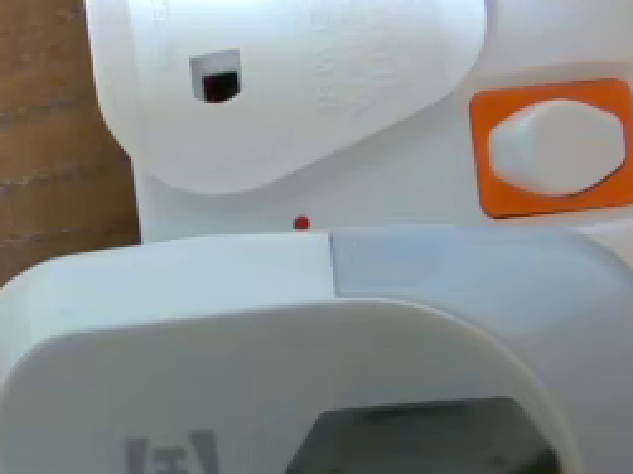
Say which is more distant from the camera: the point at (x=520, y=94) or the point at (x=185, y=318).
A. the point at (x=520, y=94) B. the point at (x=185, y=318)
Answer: A
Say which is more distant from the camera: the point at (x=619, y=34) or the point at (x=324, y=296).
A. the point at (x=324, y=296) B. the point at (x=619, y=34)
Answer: B
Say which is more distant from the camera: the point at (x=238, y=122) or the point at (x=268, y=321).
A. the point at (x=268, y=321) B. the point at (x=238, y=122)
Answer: B
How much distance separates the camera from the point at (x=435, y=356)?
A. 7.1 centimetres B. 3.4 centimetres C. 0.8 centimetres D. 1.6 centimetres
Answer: A
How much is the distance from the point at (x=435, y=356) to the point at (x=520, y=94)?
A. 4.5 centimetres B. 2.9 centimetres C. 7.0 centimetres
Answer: A
